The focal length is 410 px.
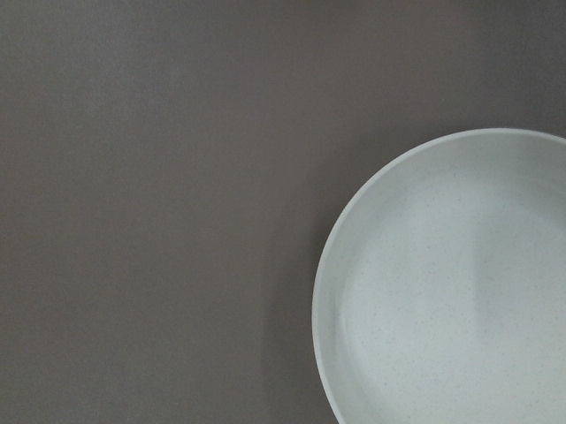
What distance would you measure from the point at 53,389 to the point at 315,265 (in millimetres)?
165

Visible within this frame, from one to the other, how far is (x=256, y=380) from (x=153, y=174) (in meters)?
0.13

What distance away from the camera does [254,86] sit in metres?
0.26

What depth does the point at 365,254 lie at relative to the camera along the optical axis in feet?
0.75

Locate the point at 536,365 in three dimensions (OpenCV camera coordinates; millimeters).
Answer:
(137, 82, 221)

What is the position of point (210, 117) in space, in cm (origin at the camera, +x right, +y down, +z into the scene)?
(-4.5, -6.0, 25.3)

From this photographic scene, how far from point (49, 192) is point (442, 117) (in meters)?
0.24

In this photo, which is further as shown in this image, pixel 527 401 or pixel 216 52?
pixel 216 52

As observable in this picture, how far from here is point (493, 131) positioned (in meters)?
0.22

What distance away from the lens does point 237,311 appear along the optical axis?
0.23 metres

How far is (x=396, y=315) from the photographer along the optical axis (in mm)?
227

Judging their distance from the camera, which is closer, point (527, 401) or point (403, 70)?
point (527, 401)

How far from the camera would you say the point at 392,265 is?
231mm

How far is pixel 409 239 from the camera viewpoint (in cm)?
23.3

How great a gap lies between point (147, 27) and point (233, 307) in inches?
7.30

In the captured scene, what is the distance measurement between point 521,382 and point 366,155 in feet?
0.49

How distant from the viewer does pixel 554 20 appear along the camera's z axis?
0.25m

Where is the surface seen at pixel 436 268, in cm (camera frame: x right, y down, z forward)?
(8.6, 3.1, 23.1)

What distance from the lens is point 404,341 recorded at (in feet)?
0.74

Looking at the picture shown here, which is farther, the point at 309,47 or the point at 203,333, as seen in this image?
the point at 309,47

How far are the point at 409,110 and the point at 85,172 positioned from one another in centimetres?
20.1
